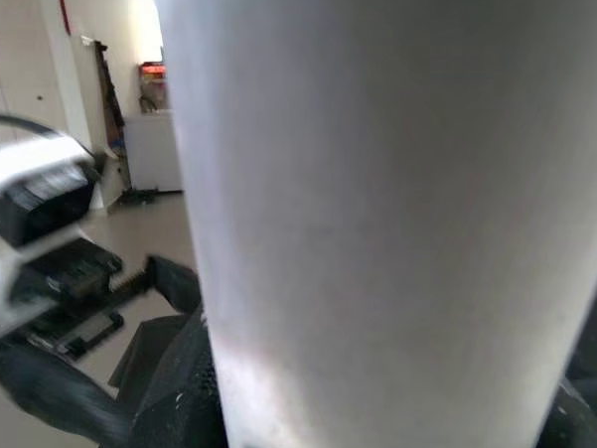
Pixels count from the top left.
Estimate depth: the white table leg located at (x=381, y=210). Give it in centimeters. 4.8 centimeters.
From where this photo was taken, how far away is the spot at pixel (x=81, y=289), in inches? 7.9 inches.
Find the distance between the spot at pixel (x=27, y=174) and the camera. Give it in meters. 0.174 meters.
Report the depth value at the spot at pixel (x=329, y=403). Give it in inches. 2.4 inches.
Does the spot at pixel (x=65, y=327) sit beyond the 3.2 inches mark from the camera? Yes.
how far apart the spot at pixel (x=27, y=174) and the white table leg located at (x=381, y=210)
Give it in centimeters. 18.0 centimeters.
